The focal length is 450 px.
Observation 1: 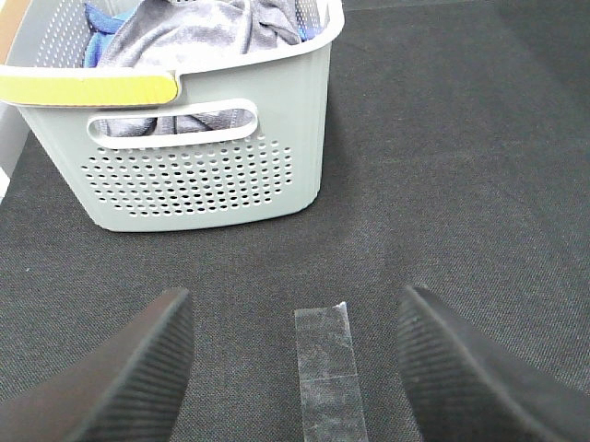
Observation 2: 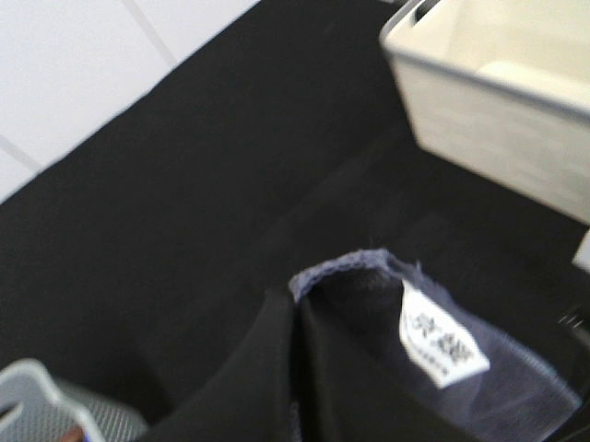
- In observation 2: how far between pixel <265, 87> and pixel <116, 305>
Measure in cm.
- Around 49.9 cm.
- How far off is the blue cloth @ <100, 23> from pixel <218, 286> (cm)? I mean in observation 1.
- Around 34.4 cm.
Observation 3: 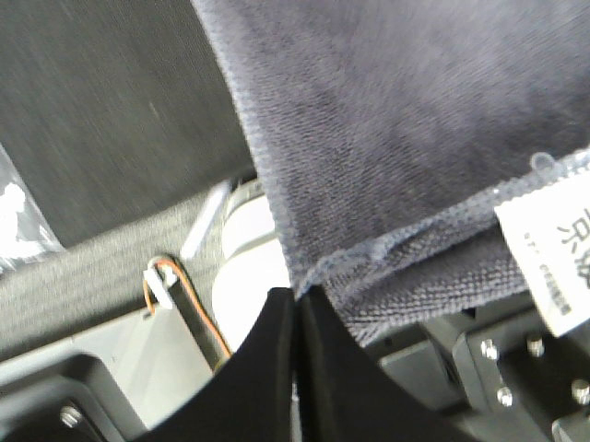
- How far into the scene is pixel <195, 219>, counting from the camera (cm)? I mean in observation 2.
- Around 78.7 cm.
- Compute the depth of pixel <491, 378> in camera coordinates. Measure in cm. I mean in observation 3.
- Around 27.5 cm.
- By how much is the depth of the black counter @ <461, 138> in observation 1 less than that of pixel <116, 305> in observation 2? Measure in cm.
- 22.6 cm.
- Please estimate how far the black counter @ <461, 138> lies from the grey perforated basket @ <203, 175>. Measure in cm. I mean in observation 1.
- Around 30.1 cm.
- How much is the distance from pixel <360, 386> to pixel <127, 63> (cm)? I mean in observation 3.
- Around 22.9 cm.
